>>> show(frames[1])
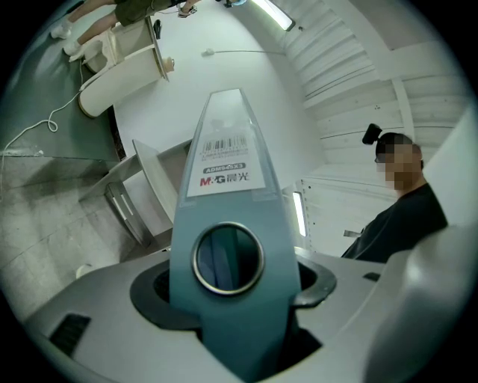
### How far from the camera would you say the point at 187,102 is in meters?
0.92 metres

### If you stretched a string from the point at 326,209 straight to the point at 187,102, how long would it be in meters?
2.97 metres

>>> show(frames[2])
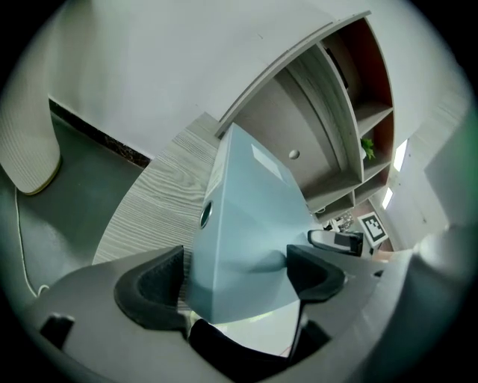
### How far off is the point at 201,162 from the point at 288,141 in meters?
0.38 metres

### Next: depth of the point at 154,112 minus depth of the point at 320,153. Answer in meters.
-0.13 metres

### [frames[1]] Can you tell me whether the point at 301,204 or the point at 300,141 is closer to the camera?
the point at 300,141

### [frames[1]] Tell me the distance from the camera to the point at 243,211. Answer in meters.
0.08 metres

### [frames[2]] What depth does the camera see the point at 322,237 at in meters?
0.14 metres

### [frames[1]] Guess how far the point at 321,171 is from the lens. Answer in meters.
1.86 metres

